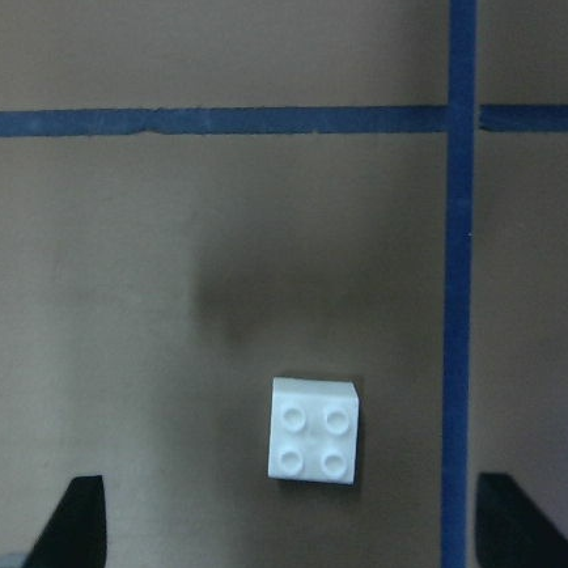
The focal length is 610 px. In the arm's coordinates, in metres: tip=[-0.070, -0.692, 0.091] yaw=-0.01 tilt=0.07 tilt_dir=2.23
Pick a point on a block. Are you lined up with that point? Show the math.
Block: at (314, 418)
Going straight down, the gripper lands at: (289, 410)
Error right in the image: about 0.009 m
Error up in the image: about -0.004 m
Image right, in the arm's axes = (cos(yaw), sin(yaw)) = (cos(-0.01), sin(-0.01)) = (1.000, -0.010)
Image up, in the arm's axes = (-sin(yaw), cos(yaw)) = (0.010, 1.000)
Move = error right * image right + error up * image up = 0.009 * (1.000, -0.010) + (-0.004) * (0.010, 1.000) = (0.009, -0.004) m
Goal = tip + move = (-0.070, -0.692) + (0.009, -0.004) = (-0.061, -0.696) m
Distance to move = sqrt(0.009^2 + (-0.004)^2) = 0.010 m
Lined up (within 0.02 m)? 0.010 < 0.02, so yes
